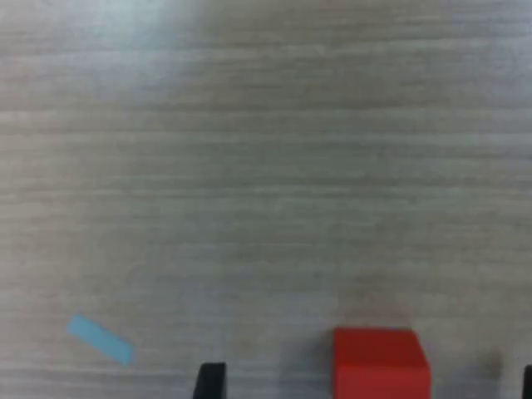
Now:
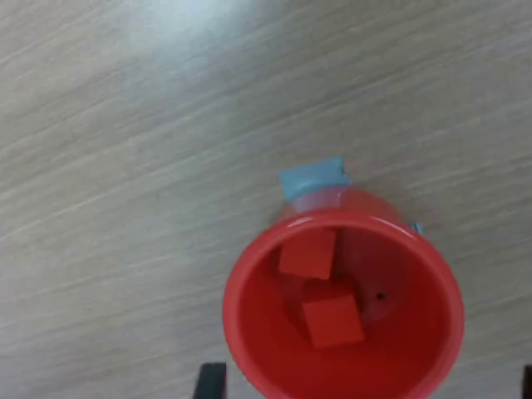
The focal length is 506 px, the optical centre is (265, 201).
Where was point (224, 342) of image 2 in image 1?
out of view
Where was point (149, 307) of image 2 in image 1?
out of view
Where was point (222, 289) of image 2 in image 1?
out of view
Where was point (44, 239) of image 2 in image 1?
out of view
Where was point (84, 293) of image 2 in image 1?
out of view
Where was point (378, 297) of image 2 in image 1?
out of view
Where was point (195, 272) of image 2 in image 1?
out of view
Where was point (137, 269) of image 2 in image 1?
out of view
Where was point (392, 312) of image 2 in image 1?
out of view
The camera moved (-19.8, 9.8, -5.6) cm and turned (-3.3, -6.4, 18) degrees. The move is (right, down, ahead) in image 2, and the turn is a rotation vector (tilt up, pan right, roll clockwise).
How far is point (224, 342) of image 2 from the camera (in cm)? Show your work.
In image 1: out of view, so can't triangulate
Depth ≈ 29.9 cm
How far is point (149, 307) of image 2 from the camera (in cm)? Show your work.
In image 1: out of view, so can't triangulate
Depth ≈ 30.0 cm
